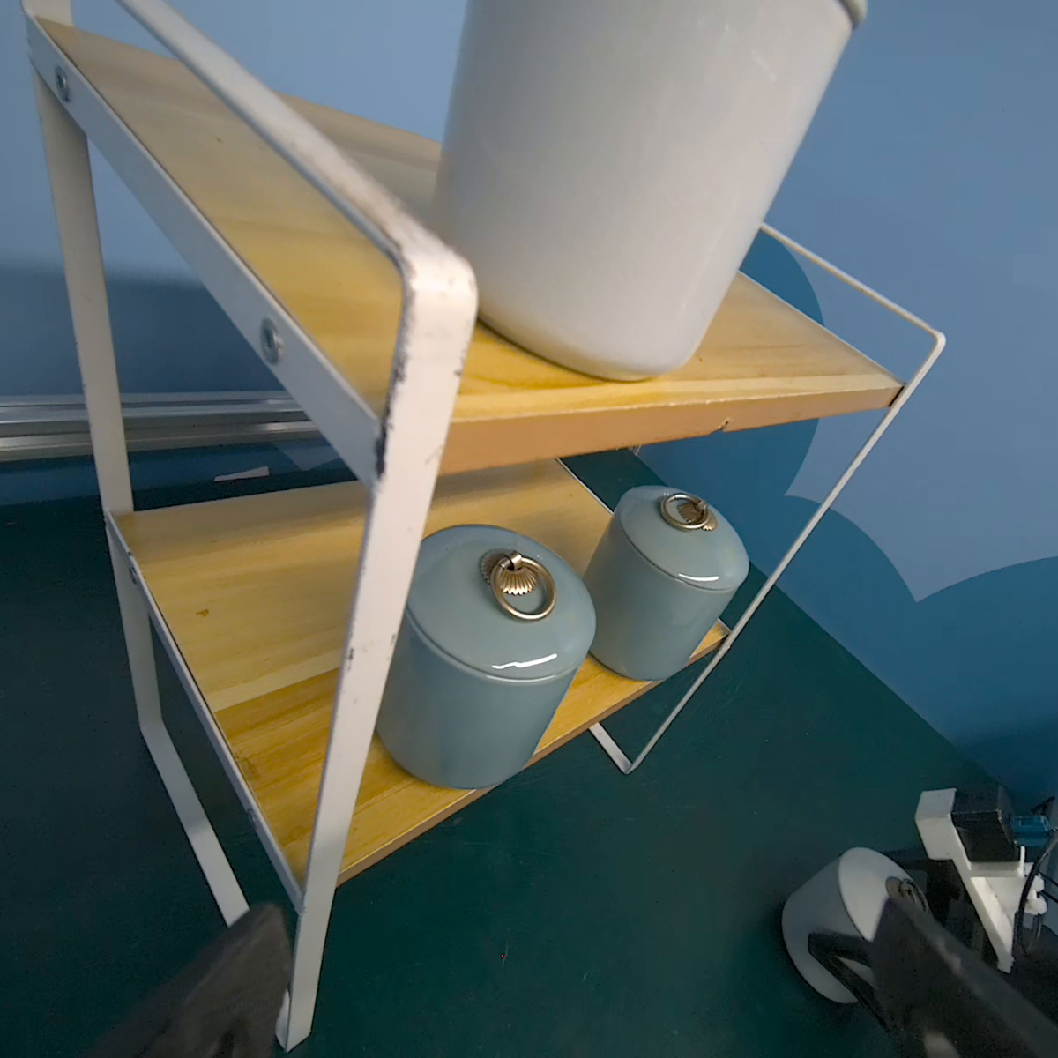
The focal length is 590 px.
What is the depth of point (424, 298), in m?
0.078
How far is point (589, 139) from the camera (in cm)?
10.5
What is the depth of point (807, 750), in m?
0.575
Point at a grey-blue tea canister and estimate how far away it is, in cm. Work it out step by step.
Location: (669, 563)
Opposite edges: (600, 660), (706, 503)
Size in the image = √((706 - 600)² + (660 - 503)²) = 189 px
True size ≈ 9.4 cm
Distance from the camera = focal length × true size / size in the image = 590 × 9.4 / 189 = 29.3 cm
